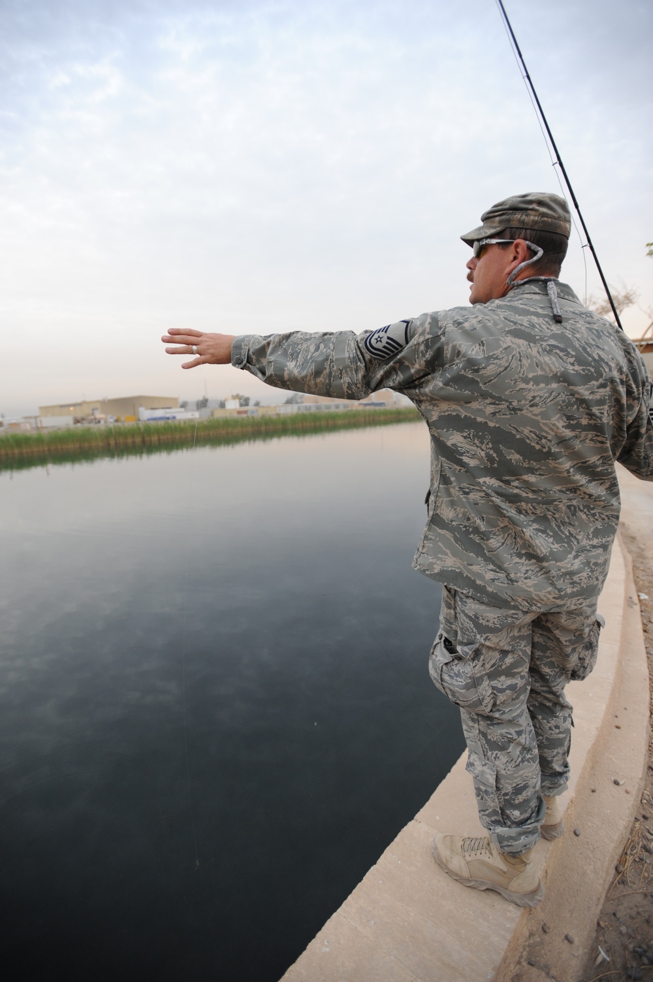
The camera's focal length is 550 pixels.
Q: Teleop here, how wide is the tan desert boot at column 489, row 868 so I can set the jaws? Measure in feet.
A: about 0.4 ft
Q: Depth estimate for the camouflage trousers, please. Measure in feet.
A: about 4.4 ft
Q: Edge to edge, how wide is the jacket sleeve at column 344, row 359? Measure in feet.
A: about 0.5 ft
